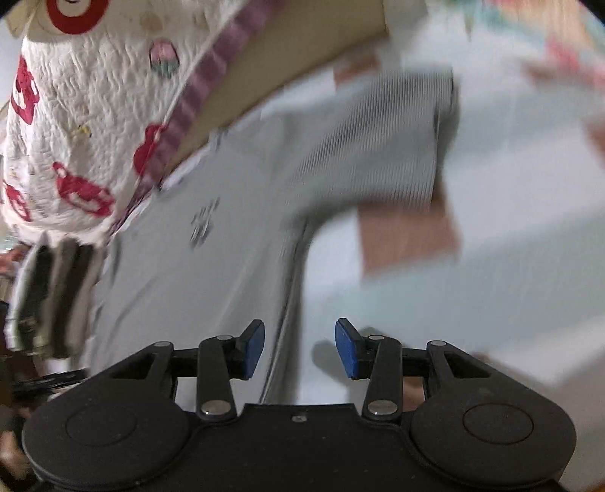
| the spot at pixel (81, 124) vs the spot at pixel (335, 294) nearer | the spot at pixel (335, 294) |
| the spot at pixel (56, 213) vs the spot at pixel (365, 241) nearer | the spot at pixel (365, 241) |
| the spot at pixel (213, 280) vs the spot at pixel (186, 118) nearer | the spot at pixel (213, 280) |
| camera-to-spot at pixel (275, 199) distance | 23.9 centimeters |
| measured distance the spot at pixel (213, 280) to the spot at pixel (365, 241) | 15.0 centimeters |
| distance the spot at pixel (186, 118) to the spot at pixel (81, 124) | 27.1 centimeters |
